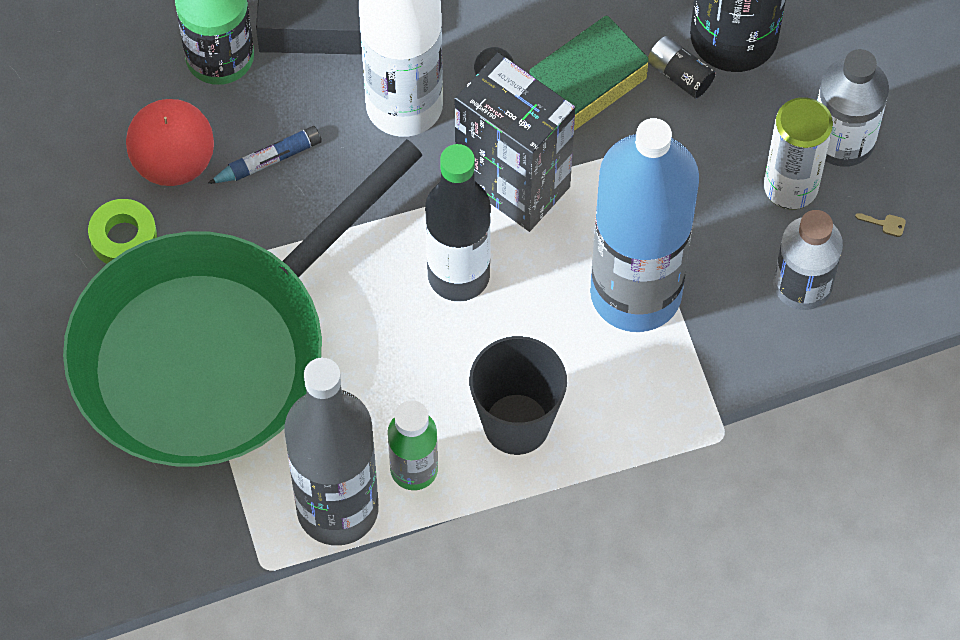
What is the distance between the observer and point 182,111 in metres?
2.810

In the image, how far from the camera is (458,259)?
8.936 ft

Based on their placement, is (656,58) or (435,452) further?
(656,58)

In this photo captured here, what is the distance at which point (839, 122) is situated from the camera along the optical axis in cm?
279.5

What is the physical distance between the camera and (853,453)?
342.0 centimetres

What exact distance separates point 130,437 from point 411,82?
0.425 meters

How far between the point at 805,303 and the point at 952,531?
0.684m

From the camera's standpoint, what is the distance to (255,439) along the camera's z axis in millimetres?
2728

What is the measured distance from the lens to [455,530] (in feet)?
11.088

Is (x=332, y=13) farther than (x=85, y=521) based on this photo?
Yes

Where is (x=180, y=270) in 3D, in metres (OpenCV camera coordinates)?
(-0.285, -0.047, 2.807)

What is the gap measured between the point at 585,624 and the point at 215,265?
75.6 cm

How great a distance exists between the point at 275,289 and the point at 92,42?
34.0cm

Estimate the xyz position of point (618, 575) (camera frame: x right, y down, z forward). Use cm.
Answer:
(15.7, 29.1, 335.7)

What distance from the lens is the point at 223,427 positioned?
274.7 cm

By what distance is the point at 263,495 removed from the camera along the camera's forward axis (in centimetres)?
272.2
